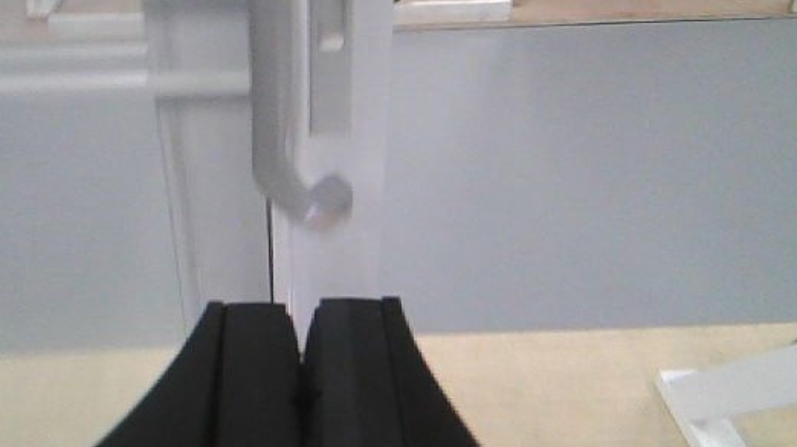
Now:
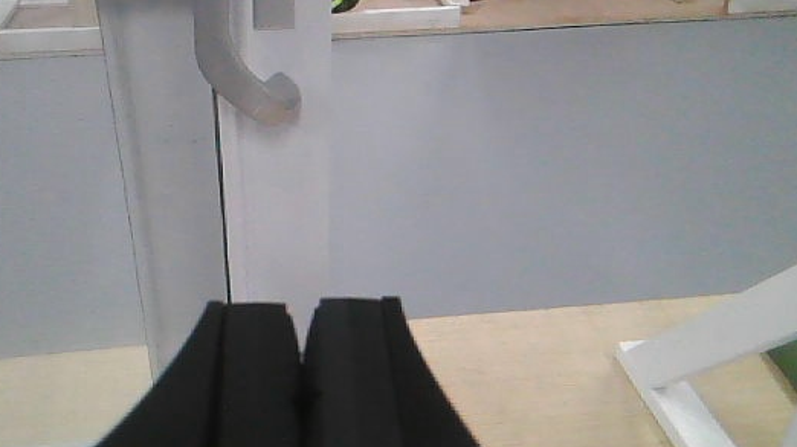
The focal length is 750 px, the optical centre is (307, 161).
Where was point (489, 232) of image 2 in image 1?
[531, 244]
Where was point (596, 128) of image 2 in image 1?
[646, 135]
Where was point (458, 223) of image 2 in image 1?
[500, 233]
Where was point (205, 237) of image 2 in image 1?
hidden
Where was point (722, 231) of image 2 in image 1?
[773, 251]
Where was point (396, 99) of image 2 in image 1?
[441, 97]
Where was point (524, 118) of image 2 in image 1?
[572, 121]
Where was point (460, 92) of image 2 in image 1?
[507, 90]
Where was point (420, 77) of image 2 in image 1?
[467, 73]
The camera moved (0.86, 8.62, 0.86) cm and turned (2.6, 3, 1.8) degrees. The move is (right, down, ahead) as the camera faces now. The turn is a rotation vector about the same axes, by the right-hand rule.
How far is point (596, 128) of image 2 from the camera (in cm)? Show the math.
Match in image 1: (646, 135)
Lens distortion: small
Without the rotation = (646, 135) rotated by (-2.6, -3, -1.8) degrees = (599, 159)
Parallax in y = 159 − 128 = 31 px
Pixels from centre = 159 − 161 = -2 px
Depth = (focal length × move down − pixels from centre × move ahead) / parallax = (750 × 8.62 − (-2) × 0.86) / 31 = (6465 − (-1.72)) / 31 = 6466.72 / 31 = 208.6 cm
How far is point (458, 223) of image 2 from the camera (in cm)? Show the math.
Match in image 1: (500, 233)
Lens distortion: small
Without the rotation = (500, 233) rotated by (-2.6, -3, -1.8) degrees = (462, 261)
Parallax in y = 261 − 223 = 38 px
Pixels from centre = 261 − 161 = 100 px
Depth = (focal length × move down − pixels from centre × move ahead) / parallax = (750 × 8.62 − 100 × 0.86) / 38 = (6465 − 86) / 38 = 6379 / 38 = 167.9 cm
